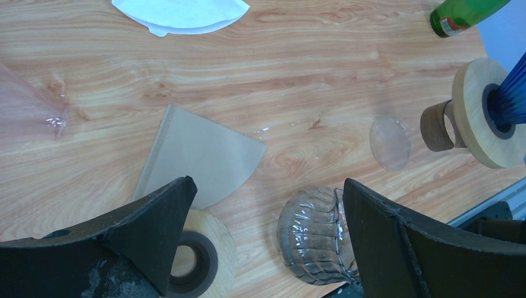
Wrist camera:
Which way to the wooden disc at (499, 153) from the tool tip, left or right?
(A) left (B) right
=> B
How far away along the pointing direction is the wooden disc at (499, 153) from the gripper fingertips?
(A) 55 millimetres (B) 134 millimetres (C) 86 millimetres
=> C
